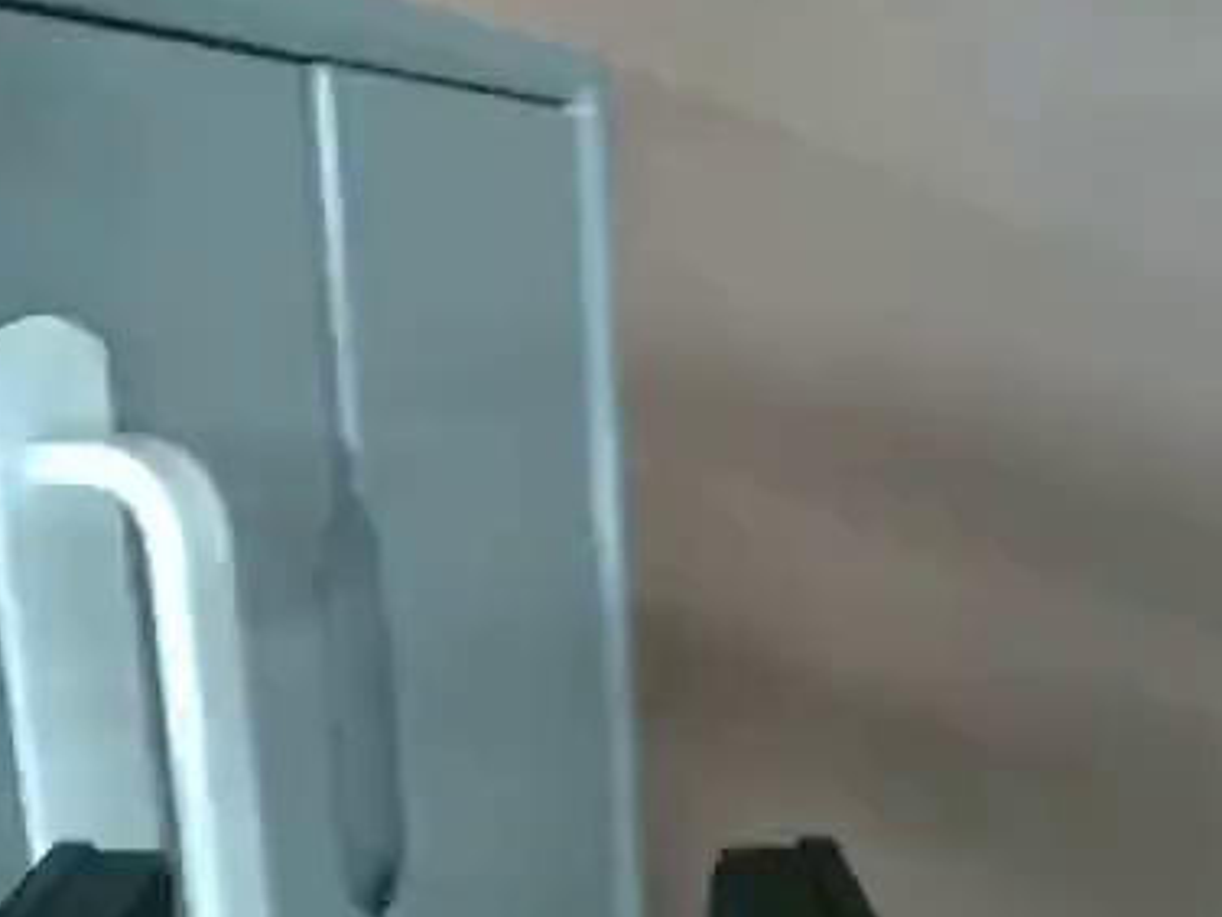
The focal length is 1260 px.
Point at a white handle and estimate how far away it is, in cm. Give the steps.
Location: (53, 460)
Opposite edges: (23, 797), (258, 765)
Size in pixels = sqrt((258 - 23)^2 + (797 - 765)^2) = 237 px
Actual size: about 4.0 cm
Distance = focal length * actual size / size in pixels = 1260 * 4.0 / 237 = 21.3 cm
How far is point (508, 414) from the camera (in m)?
0.375
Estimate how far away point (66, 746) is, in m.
0.218
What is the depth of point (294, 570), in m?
0.284
